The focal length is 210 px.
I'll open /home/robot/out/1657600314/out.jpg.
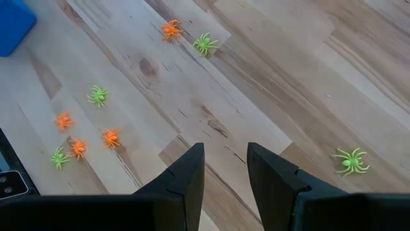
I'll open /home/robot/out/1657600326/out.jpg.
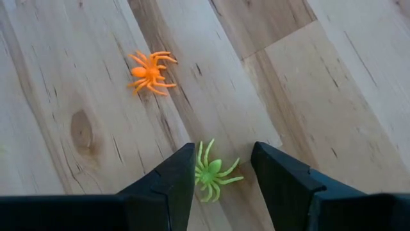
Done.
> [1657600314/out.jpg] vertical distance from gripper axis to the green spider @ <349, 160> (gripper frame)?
0.064 m down.
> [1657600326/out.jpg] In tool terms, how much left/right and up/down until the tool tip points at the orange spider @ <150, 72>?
0.038 m left, then 0.040 m up.
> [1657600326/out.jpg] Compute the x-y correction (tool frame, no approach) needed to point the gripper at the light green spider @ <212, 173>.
0.009 m left, then 0.002 m down.
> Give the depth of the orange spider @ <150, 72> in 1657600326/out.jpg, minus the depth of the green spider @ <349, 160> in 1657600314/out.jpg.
-0.119 m.
